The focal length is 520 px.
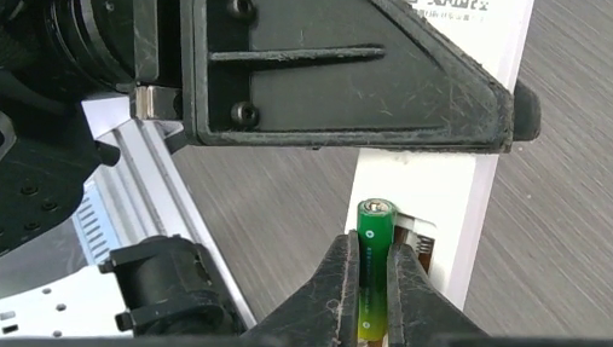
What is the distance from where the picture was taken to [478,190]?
0.441ft

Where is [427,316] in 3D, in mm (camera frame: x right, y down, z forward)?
(21, 24, 87)

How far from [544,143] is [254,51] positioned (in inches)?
17.71

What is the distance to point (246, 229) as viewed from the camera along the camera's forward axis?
1.856 feet

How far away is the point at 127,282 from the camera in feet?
1.305

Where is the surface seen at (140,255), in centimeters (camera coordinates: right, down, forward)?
(-12.1, 6.1, 40.7)

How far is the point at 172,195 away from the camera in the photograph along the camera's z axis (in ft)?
2.012

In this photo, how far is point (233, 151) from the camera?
0.622 m

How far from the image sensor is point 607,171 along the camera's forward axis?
1.567 ft

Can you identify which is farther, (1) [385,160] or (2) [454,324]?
(1) [385,160]

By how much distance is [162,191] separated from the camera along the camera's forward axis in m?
0.619

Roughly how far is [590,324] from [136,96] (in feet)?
1.372

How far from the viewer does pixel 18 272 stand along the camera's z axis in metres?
0.618

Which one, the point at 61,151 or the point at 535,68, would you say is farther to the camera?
the point at 535,68

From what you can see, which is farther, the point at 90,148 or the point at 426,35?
the point at 90,148

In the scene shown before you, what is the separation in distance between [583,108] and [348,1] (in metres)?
0.474

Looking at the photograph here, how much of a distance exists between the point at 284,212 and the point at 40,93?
0.344 meters

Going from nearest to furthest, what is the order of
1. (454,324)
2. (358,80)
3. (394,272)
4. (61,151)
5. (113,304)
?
(454,324) < (394,272) < (358,80) < (61,151) < (113,304)

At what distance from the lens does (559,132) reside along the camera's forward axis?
51.4 centimetres

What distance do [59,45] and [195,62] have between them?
0.084 m

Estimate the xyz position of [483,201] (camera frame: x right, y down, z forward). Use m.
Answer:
(0.048, 0.008, 0.137)

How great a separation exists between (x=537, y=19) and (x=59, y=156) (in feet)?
1.810

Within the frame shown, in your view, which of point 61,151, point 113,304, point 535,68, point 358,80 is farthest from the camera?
point 535,68
